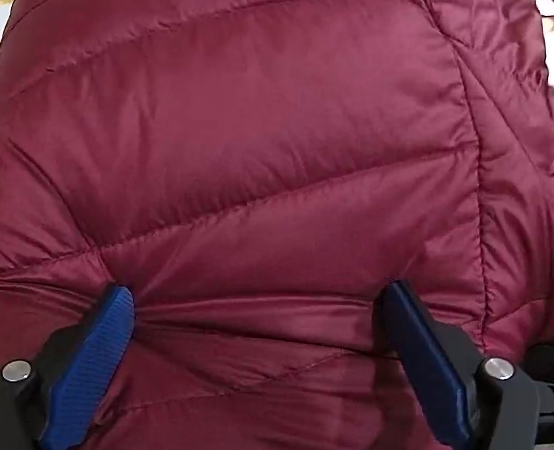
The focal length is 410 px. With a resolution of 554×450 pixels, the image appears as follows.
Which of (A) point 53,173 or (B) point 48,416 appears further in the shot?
(A) point 53,173

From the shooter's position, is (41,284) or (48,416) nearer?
(48,416)

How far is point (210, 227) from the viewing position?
11.4 cm

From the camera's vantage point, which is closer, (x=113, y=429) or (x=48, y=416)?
(x=48, y=416)

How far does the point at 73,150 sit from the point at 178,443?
0.294 ft

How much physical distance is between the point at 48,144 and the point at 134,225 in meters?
0.04

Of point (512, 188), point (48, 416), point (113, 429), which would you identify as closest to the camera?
point (48, 416)

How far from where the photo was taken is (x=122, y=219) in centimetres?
11.2

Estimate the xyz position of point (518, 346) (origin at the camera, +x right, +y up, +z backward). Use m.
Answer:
(0.091, -0.048, -0.131)

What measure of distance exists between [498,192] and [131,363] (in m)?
0.13

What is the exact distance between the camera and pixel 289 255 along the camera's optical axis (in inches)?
4.59

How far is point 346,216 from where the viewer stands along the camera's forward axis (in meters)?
0.12

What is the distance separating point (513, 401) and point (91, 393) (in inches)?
3.52

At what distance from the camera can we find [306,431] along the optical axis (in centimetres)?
10.8

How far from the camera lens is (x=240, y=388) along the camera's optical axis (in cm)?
11.4

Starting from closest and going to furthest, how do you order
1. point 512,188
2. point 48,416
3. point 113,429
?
1. point 48,416
2. point 113,429
3. point 512,188

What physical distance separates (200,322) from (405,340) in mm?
58

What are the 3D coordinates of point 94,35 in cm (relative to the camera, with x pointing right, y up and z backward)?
(-6.0, 6.1, -11.5)

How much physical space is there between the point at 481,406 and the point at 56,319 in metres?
0.11

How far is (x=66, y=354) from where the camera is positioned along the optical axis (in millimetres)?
78

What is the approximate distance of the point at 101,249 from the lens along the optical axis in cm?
11.3

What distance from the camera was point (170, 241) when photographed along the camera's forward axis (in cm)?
11.3

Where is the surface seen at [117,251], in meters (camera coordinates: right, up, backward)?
(-0.046, -0.008, -0.113)
